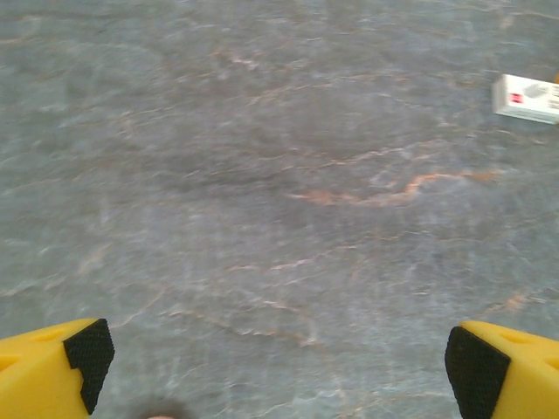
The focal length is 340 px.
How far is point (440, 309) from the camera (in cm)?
24.7
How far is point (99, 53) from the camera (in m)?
0.27
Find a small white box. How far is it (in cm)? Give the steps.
Pixel: (526, 98)
Edges: (522, 119), (530, 79)
Size in pixels = √((530 - 522)² + (119 - 79)²) = 41 px
Actual size ≈ 3.4 cm
Distance from the camera = focal length · actual size / size in pixels = 340 · 3.4 / 41 = 28.2 cm
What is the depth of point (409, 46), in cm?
30.4
